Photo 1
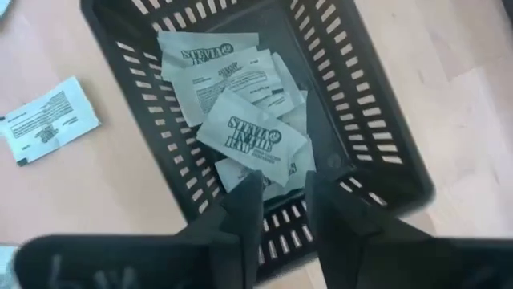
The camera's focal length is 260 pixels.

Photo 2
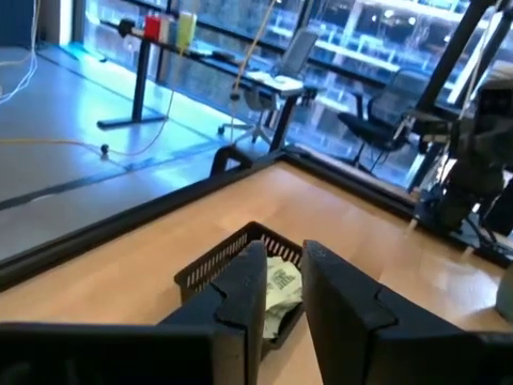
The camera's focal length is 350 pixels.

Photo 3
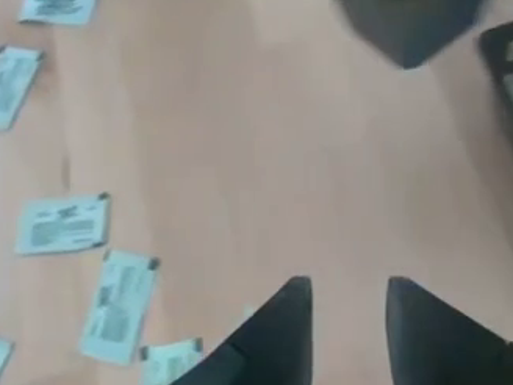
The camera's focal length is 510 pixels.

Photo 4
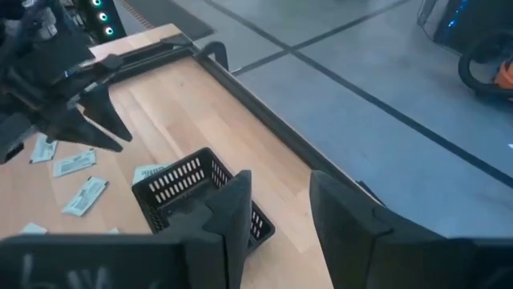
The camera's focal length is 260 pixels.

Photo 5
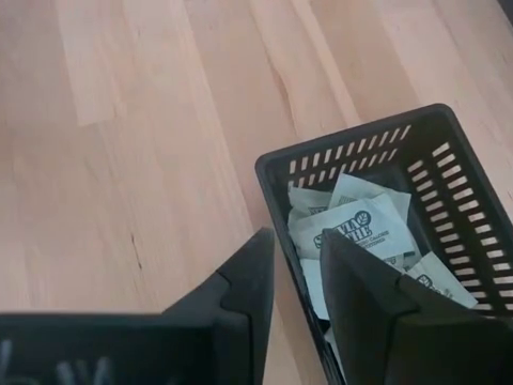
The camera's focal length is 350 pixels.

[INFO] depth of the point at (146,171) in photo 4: 406 mm.
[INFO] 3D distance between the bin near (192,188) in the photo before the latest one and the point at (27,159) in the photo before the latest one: 289 mm.
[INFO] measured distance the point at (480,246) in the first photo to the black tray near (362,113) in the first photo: 116 mm.
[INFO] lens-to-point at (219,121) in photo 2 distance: 3470 mm.
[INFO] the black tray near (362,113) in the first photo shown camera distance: 143 mm.
